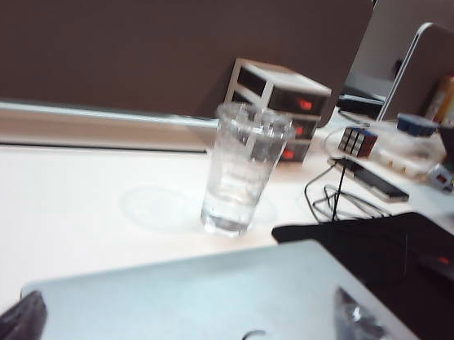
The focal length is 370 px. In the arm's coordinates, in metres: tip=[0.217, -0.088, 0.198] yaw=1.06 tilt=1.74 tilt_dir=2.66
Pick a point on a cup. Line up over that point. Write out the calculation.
Cup: pixel (253, 134)
Going straight down, the gripper lands: below the picture
Offset right in the picture ≈ 0.048 m
Offset up in the picture ≈ 0.297 m
Picture right, in the arm's axes = (cos(yaw), sin(yaw)) = (cos(1.06), sin(1.06)) = (0.489, 0.872)
Picture up, in the arm's axes = (-sin(yaw), cos(yaw)) = (-0.872, 0.489)
Move = offset right · picture right + offset up · picture up = 0.048 · (0.489, 0.872) + 0.297 · (-0.872, 0.489) = (-0.236, 0.187) m
Target = tip + move = (0.217, -0.088) + (-0.236, 0.187) = (-0.019, 0.099) m
Distance to move = √((-0.236)² + 0.187²) = 0.301 m
Already lined up (within 0.02 m)? 0.301 ≥ 0.02, so no
